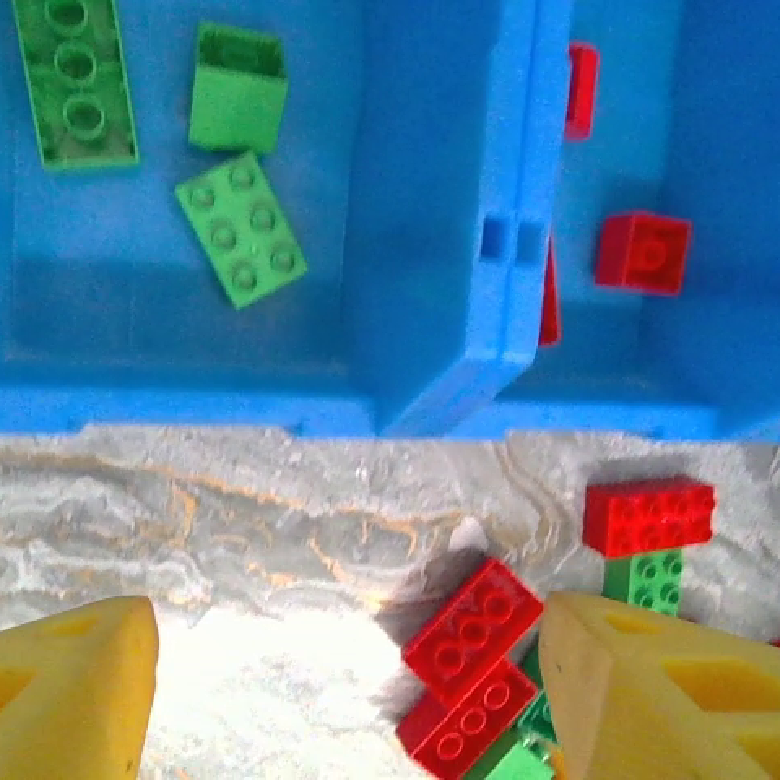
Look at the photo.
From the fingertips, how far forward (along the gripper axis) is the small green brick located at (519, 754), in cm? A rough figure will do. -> Approx. 13 cm.
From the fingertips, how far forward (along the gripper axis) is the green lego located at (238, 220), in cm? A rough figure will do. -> Approx. 17 cm.
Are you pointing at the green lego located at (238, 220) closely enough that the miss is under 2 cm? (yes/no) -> no
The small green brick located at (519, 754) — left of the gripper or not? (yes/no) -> no
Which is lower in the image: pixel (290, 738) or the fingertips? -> Pixel (290, 738).
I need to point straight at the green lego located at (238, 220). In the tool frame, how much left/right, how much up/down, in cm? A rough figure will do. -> 4 cm to the left, 3 cm up.
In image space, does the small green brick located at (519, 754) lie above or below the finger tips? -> Below.
